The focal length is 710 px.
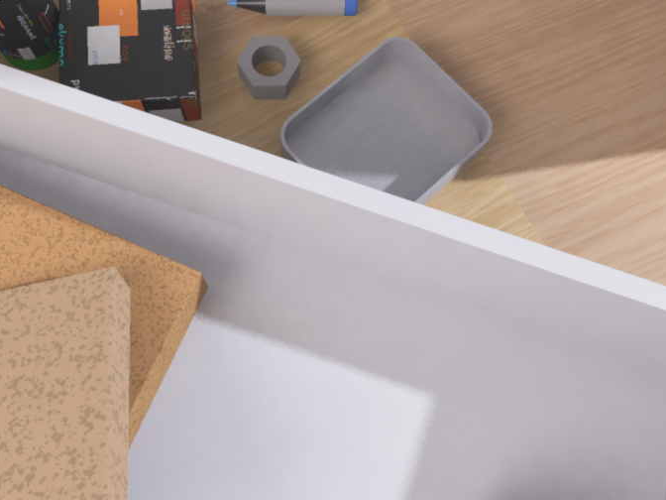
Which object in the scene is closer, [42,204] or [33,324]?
[33,324]

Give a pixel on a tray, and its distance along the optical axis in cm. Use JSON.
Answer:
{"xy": [389, 124], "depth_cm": 50.0}

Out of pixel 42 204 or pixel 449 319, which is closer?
pixel 42 204

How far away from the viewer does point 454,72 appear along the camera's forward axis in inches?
20.35

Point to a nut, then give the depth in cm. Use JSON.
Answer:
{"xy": [265, 53], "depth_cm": 50.0}

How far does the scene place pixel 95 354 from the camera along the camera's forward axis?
1.191 feet

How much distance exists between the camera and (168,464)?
1.417ft

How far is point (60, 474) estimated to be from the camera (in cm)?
32.8

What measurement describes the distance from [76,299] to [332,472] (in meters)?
0.185

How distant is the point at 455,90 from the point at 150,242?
0.232m

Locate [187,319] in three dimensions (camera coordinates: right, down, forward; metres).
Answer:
(-0.091, 0.044, 0.442)

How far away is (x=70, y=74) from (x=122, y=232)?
0.108m

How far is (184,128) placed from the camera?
0.365 meters

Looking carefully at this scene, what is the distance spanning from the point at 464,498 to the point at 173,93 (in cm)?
31.7

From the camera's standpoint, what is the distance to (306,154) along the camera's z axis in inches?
19.29

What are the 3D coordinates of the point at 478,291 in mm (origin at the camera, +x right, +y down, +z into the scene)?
(88, 25, 429)

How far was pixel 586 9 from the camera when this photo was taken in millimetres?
537

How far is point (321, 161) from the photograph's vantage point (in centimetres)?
48.9
